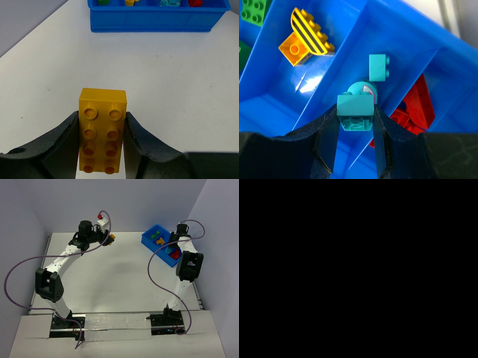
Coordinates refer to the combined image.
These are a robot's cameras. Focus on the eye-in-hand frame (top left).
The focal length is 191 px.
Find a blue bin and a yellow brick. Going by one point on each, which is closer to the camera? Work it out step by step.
Blue bin: at (154, 17), depth ≈ 46.5 cm
Yellow brick: at (102, 130), depth ≈ 13.0 cm
Comparison: 13.0 < 46.5
Closer to the camera: yellow brick
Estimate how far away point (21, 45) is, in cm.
46.5
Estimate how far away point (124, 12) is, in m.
0.442
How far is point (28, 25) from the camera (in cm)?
46.9
